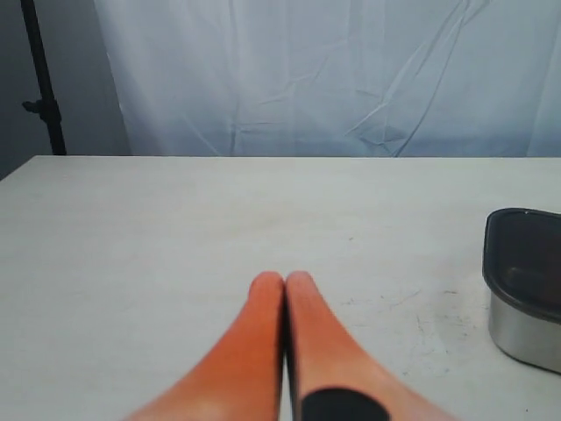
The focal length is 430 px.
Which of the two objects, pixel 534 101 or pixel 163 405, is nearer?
pixel 163 405

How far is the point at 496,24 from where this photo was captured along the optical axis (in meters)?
0.648

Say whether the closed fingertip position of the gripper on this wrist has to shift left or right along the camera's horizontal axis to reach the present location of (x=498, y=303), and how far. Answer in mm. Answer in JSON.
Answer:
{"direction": "right", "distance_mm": 164}

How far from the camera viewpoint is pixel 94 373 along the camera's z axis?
33.4 cm

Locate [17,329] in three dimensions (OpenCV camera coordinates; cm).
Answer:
(-22.5, 11.9, 37.5)

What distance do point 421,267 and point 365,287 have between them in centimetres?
6.9

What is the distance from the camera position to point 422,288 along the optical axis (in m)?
0.414

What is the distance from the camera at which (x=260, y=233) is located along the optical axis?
499 mm

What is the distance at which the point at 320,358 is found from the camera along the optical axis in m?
0.075

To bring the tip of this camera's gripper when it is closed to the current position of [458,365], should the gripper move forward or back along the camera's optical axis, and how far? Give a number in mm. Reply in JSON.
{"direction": "forward", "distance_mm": 218}

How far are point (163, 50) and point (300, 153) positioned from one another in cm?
28.2

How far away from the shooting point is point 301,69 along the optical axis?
696 mm

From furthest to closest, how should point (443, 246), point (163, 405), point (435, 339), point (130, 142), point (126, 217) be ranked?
point (130, 142), point (126, 217), point (443, 246), point (435, 339), point (163, 405)

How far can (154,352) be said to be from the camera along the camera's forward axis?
1.154 ft

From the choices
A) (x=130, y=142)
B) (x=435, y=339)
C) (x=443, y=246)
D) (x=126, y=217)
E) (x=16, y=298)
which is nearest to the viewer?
(x=435, y=339)

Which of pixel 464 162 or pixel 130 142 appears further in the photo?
pixel 130 142

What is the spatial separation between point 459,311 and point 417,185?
9.78 inches

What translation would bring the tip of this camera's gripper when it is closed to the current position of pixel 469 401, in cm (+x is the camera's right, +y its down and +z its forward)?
(13.4, 11.8, 19.1)

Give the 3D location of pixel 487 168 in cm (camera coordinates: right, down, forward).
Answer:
(31.5, -3.3, 65.5)

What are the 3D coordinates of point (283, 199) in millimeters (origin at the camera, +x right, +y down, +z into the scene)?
(6, 11, 571)

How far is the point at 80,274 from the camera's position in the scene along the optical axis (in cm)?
44.0

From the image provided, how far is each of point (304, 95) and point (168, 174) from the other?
257mm

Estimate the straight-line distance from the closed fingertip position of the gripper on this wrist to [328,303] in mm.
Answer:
290

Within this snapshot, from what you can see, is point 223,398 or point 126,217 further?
point 126,217

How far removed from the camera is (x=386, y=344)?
356mm

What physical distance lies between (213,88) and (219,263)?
0.369 m

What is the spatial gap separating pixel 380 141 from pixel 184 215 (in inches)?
15.08
